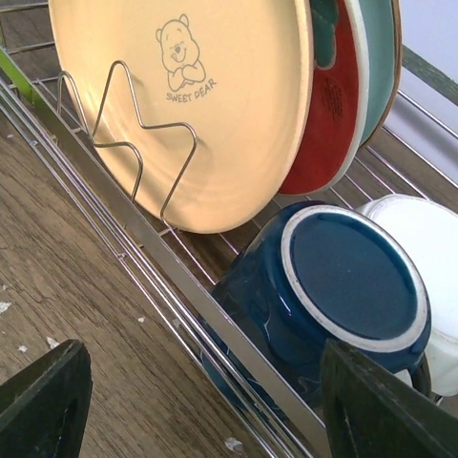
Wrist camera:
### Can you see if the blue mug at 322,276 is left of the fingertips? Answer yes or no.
no

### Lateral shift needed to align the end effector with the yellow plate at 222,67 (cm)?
Just about 0.8 cm right.

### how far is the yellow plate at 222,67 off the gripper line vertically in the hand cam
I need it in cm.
6.6 cm up in the wrist view.

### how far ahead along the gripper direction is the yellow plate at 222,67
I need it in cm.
That'd be 13.7 cm.

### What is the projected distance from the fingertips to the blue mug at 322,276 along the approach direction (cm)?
Close to 5.6 cm.

